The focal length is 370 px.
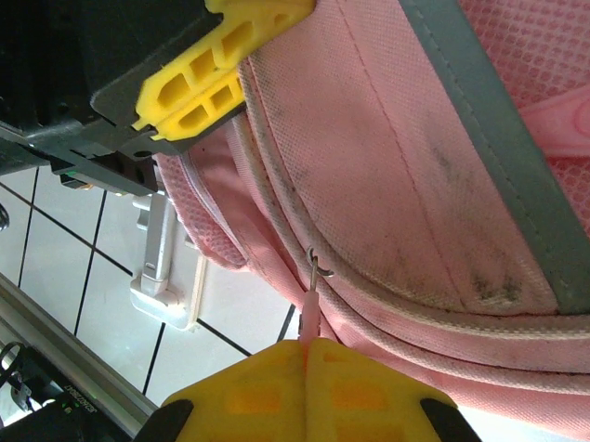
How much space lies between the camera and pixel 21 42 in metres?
0.09

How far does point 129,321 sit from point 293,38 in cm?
29.5

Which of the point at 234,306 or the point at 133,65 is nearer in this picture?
the point at 133,65

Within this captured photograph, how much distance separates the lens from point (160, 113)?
4.13 inches

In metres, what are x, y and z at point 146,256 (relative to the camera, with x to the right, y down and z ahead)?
(-0.110, 0.026, 0.270)

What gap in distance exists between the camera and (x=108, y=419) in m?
0.35

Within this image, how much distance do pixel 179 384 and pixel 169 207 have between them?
15.3cm

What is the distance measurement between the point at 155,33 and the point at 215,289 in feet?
0.70

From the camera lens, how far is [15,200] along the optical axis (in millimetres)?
385

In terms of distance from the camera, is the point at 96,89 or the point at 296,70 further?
the point at 296,70

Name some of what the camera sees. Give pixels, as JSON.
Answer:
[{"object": "student bag", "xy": [388, 166]}]

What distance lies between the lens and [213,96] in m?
0.12

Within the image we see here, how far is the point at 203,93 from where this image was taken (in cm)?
11.1

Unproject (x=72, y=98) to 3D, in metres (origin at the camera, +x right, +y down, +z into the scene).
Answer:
(-0.055, -0.030, 0.090)

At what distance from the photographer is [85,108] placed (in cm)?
9.0

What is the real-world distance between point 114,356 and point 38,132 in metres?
0.31

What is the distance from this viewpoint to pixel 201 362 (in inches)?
11.39

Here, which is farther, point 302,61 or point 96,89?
point 302,61
